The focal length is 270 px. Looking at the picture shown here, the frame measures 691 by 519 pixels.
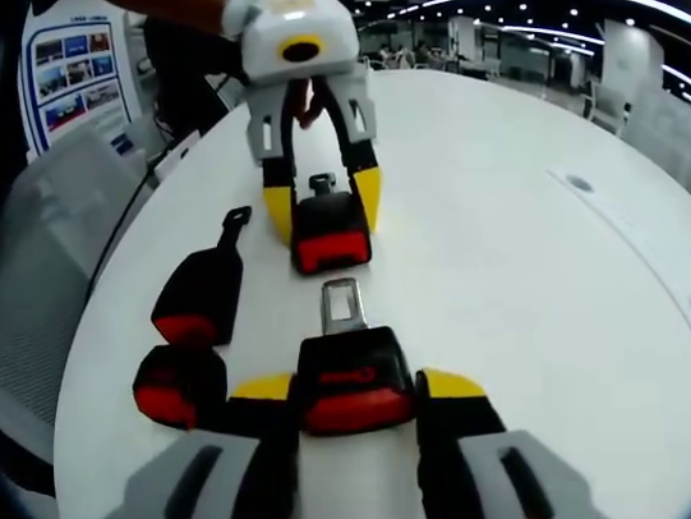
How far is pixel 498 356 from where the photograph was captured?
122 mm

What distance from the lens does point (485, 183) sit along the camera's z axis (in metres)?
0.250

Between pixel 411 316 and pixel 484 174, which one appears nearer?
pixel 411 316

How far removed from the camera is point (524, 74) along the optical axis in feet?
12.147

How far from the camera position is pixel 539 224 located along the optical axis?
19.4cm

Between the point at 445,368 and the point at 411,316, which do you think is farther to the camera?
the point at 411,316

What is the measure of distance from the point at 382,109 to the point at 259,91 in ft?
1.434

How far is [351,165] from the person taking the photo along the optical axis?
0.186 metres

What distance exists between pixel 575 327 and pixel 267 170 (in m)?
0.238

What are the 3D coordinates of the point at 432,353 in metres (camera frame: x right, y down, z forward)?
(0.046, 0.050, 0.131)

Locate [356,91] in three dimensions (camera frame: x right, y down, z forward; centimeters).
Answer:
(0.8, -12.3, 17.1)

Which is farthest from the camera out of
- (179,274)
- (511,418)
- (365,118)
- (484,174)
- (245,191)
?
(245,191)

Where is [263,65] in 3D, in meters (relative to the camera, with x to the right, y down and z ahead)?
(-0.051, -0.119, 0.129)

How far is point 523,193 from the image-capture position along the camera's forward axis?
23.2 centimetres

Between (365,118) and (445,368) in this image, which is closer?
(445,368)

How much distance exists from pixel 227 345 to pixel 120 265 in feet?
0.661

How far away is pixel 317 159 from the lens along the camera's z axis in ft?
1.098

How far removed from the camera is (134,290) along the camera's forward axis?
19.3cm

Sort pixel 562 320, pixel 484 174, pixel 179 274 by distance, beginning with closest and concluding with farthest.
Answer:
1. pixel 562 320
2. pixel 179 274
3. pixel 484 174

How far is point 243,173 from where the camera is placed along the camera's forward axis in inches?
13.29

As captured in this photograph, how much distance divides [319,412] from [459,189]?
0.232m

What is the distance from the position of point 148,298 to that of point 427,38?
21.117 ft

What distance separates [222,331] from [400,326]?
100 mm
